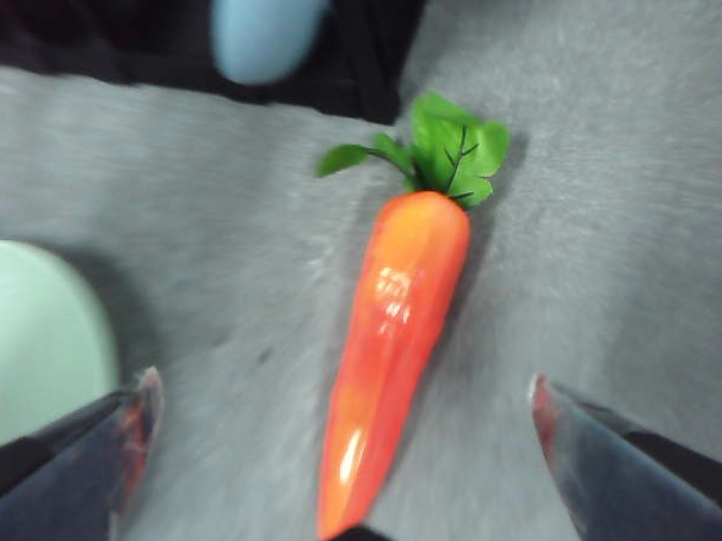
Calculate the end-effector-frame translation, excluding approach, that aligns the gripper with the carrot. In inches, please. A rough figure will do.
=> right 1 inch, up 0 inches
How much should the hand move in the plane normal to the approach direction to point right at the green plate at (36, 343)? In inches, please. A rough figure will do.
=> left 6 inches / down 2 inches
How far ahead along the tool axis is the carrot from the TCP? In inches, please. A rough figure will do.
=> around 3 inches
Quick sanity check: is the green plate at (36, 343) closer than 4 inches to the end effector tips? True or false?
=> false
